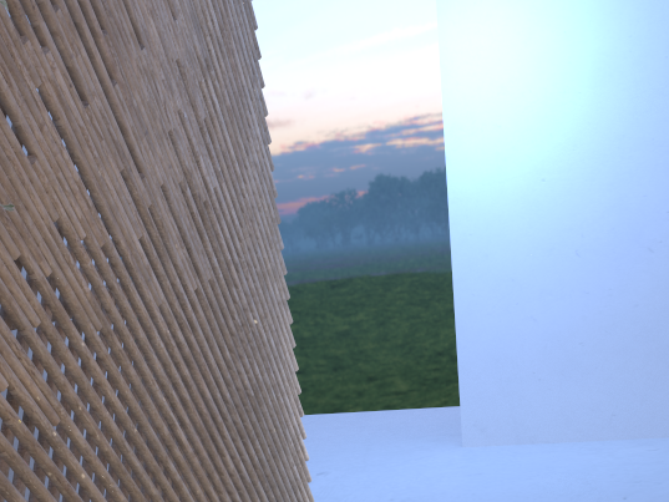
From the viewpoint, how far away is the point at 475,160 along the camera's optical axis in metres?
9.60

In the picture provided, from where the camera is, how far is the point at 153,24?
12.4ft

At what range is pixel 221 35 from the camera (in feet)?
15.3

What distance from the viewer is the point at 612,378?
9.31 metres

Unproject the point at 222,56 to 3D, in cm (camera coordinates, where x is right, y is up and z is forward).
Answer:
(-43, 68, 470)

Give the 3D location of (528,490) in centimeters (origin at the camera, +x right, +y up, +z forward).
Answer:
(145, -166, 769)

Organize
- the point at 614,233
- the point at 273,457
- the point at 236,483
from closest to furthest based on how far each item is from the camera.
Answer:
the point at 236,483 → the point at 273,457 → the point at 614,233

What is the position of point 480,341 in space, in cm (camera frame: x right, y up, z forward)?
(129, -74, 961)

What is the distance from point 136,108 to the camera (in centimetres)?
347

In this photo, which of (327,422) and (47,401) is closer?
(47,401)

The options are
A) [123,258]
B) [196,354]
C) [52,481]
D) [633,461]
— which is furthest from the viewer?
[633,461]

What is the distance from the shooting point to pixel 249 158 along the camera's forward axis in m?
4.93

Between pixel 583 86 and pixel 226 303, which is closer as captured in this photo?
pixel 226 303

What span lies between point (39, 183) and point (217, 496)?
5.19ft

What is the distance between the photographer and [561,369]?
30.9ft

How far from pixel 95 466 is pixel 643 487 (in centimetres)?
564

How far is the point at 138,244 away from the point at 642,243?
6.74m

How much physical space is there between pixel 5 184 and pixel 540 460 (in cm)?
694

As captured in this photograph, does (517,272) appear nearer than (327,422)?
Yes

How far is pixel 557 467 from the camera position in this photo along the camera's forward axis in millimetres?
8382

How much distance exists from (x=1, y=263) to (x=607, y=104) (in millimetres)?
7609

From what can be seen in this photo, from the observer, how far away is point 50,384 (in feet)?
8.73

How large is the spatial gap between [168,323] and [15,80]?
101 cm
